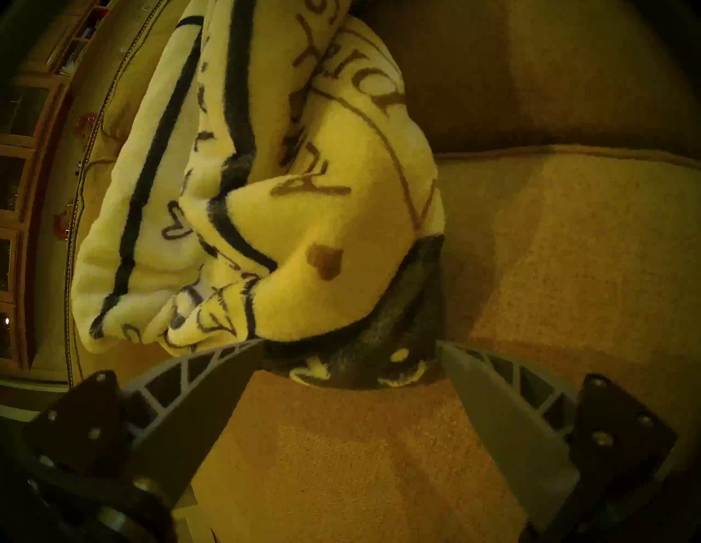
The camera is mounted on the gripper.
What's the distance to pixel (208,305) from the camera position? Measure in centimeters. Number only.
14.2
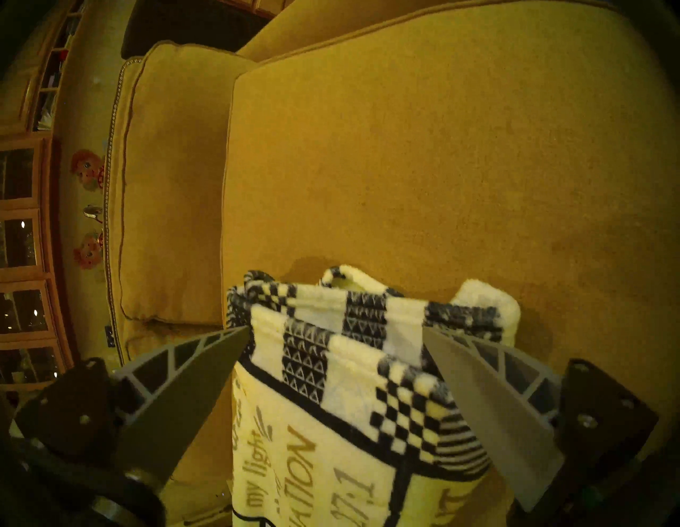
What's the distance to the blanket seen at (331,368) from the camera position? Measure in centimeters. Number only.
19.1
